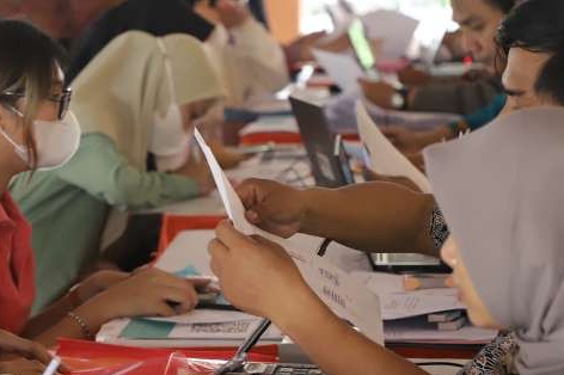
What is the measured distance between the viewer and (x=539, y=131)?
1.28m

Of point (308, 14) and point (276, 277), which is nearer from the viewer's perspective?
point (276, 277)

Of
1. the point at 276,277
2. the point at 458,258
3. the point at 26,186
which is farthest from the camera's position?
the point at 26,186

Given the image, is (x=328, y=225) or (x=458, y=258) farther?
(x=328, y=225)

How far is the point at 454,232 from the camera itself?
1300 mm

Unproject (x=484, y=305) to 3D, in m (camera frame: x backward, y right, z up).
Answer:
(-1.31, 0.19, -0.11)

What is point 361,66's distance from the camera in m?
5.35

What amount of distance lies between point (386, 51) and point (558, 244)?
5355 mm

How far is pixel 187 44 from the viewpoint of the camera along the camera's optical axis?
162 inches

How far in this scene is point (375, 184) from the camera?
2.42 meters

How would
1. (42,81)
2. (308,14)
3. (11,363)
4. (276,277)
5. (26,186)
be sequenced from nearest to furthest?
(276,277) < (11,363) < (42,81) < (26,186) < (308,14)

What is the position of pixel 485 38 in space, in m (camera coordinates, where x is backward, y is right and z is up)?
(-3.70, 0.55, 0.40)

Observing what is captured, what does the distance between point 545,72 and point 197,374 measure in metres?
0.82

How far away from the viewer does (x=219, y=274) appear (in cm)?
164

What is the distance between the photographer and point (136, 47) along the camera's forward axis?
384 centimetres

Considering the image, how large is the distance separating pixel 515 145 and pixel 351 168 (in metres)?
2.12

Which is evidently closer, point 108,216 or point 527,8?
point 527,8

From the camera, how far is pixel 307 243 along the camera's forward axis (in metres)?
1.97

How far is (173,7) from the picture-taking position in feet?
14.8

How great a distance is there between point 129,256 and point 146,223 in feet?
0.34

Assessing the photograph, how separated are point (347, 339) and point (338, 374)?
0.05 meters

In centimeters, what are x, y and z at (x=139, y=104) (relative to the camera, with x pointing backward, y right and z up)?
(-384, -41, 24)

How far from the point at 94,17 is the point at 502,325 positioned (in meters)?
4.33
